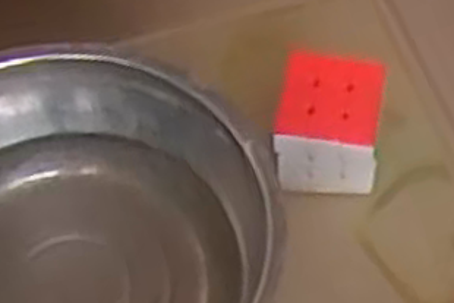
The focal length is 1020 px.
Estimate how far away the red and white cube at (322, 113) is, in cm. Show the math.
Edge pixels: (328, 54), (328, 193)
Real size ≈ 7.9 cm
Apparent size = 193 − 54 = 139 px
Distance = focal length × real size / apparent size = 1020 × 7.9 / 139 = 58.0 cm
